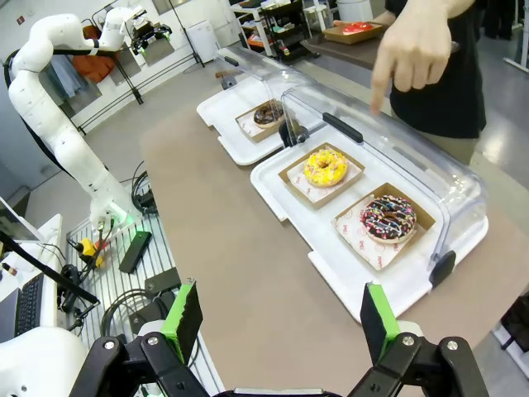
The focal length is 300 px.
The width across the yellow donut at x=326, y=165 works out to 9.2 centimeters.
Measured from the camera, the sprinkled donut at x=388, y=219 is 48.5 centimeters away.
